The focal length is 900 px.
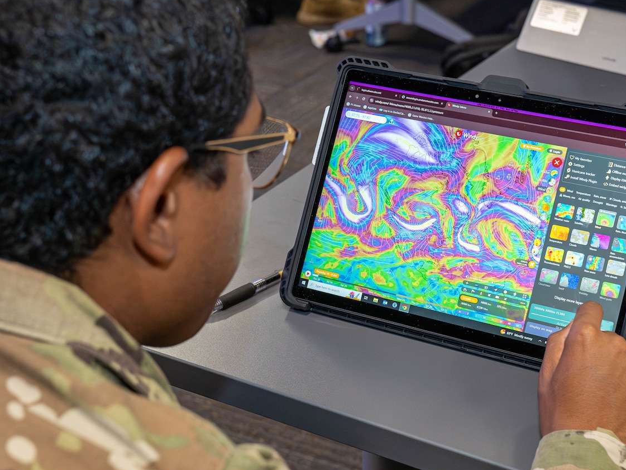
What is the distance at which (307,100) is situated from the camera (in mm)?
3013

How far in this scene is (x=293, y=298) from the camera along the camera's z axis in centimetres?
91

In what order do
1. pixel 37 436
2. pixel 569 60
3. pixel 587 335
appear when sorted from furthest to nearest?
pixel 569 60
pixel 587 335
pixel 37 436

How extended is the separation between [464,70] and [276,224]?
935 mm

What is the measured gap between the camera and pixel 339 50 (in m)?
3.46

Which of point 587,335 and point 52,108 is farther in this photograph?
point 587,335

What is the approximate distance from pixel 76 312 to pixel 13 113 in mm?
124

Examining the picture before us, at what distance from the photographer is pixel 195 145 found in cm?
58

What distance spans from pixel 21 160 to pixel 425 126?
1.51ft

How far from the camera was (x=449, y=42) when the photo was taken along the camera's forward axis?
351 centimetres

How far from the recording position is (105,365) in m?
0.54

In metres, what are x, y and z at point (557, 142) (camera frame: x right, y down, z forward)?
(0.23, -0.09, 0.83)

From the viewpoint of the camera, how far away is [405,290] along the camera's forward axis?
2.84 ft

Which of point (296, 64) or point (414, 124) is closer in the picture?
point (414, 124)

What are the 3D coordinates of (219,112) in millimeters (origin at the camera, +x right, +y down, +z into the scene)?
(-60, -79, 580)

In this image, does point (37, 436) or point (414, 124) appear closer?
point (37, 436)

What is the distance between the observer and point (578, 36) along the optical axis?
1.41 metres

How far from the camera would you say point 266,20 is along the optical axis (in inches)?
150

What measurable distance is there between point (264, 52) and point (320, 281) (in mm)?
2704

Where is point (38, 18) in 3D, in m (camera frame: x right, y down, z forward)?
(-0.15, -0.12, 0.49)

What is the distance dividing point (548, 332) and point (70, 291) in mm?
443

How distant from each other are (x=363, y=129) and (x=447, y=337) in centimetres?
23

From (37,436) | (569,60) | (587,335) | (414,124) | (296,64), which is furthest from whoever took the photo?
(296,64)
